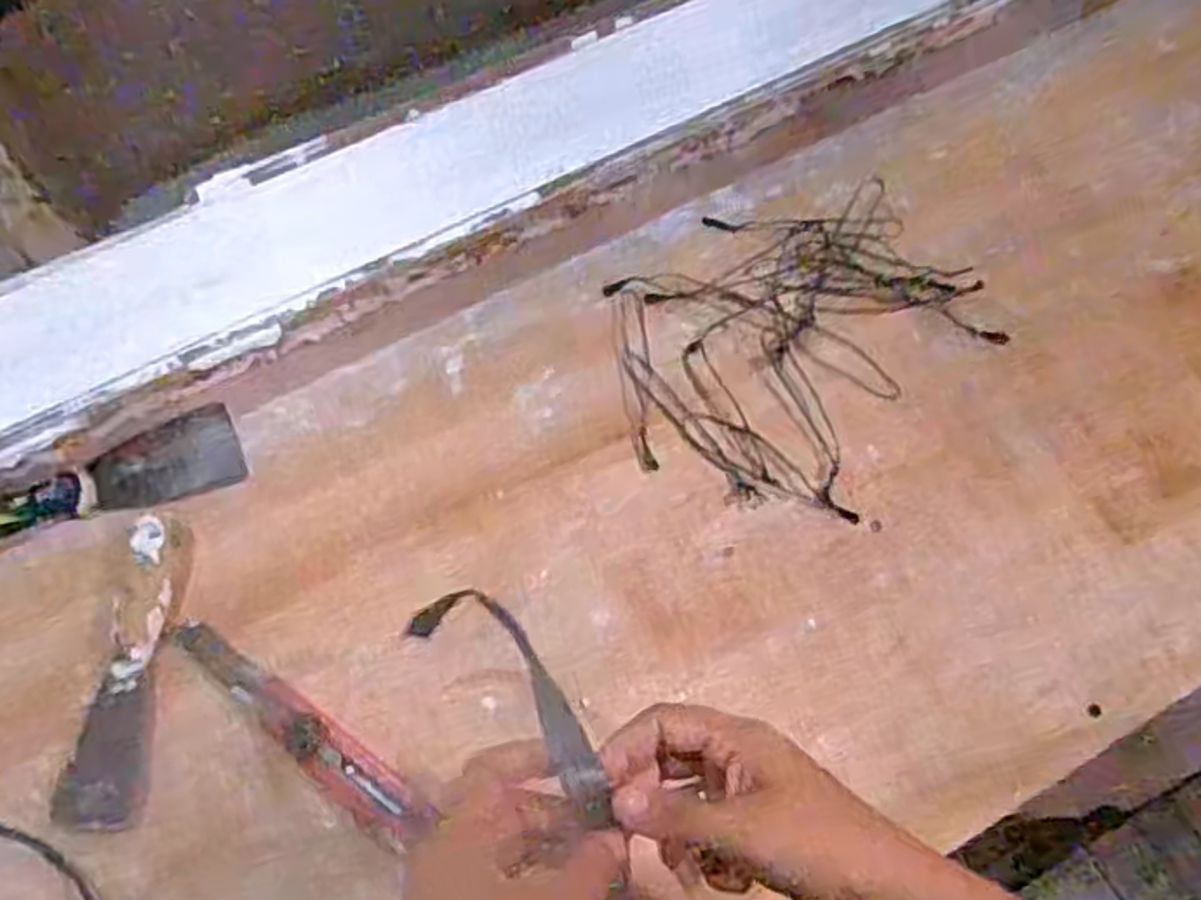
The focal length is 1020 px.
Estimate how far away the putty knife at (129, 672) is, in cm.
56.0
